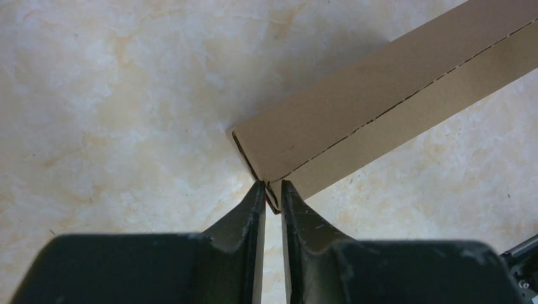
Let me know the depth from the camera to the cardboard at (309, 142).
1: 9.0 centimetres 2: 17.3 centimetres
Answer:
2
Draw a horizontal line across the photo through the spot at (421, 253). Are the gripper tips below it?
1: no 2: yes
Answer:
1
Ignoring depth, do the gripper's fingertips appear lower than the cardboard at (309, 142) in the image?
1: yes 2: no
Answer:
1
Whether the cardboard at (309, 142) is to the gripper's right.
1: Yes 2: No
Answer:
1
